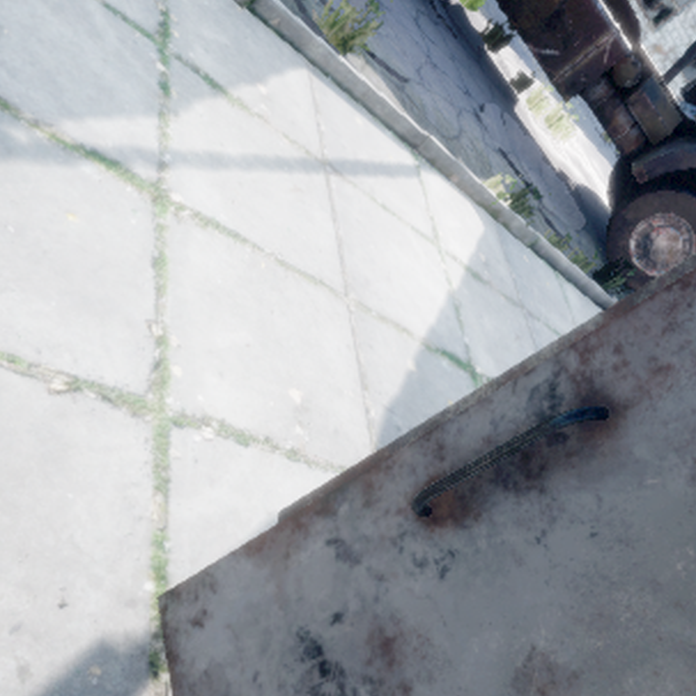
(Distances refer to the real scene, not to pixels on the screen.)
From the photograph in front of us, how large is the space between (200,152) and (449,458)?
7.85 feet

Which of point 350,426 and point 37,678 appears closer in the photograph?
point 37,678

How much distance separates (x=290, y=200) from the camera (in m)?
3.76

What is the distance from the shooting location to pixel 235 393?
273cm

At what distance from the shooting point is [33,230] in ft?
8.20

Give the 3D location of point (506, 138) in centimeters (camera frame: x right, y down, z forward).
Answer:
(173, -222, 781)

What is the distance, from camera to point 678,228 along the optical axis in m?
7.86

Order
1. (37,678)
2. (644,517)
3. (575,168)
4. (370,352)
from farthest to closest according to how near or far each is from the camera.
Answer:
(575,168)
(370,352)
(37,678)
(644,517)

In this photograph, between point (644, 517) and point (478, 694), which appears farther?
point (478, 694)

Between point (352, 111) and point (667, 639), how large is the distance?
442 centimetres

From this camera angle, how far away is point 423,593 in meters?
1.39

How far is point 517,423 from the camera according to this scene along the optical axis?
4.37 ft

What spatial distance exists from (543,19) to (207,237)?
18.3ft

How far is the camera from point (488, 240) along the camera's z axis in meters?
5.67

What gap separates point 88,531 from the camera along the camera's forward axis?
2.05 meters

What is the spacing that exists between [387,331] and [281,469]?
4.18 feet

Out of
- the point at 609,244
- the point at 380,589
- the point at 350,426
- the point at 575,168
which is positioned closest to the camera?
the point at 380,589

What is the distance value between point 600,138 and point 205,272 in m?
12.6

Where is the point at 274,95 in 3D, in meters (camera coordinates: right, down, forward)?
(-0.36, -1.37, 4.25)

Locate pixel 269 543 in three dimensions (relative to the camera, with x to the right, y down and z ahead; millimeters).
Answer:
(-167, 452, 1717)

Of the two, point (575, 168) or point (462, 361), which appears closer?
point (462, 361)

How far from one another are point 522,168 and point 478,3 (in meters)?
3.33

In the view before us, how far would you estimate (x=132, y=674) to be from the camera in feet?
6.26
